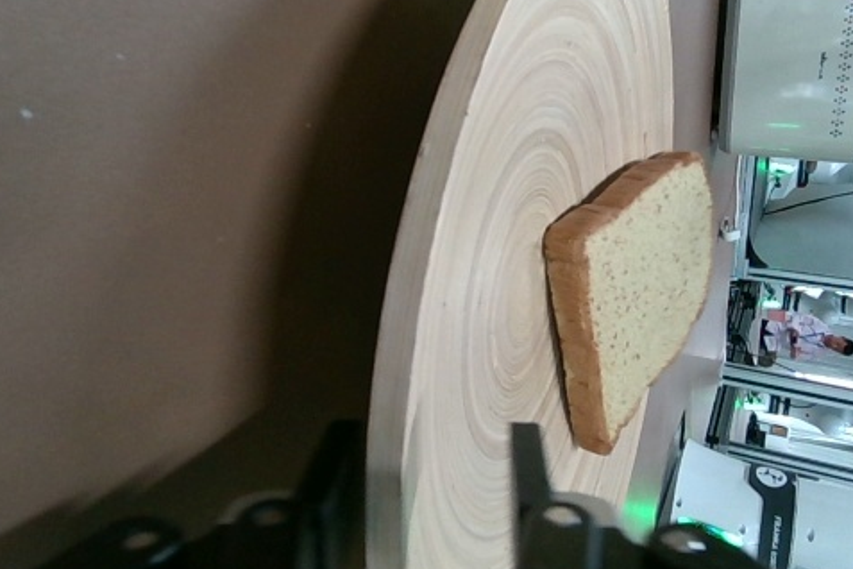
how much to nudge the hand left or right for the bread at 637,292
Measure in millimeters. About 84 mm to the right.
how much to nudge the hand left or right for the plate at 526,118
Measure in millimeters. About 26 mm to the right.
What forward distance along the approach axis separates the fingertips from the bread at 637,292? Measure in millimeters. About 160 mm.
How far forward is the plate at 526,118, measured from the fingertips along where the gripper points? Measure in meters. It's 0.082 m.
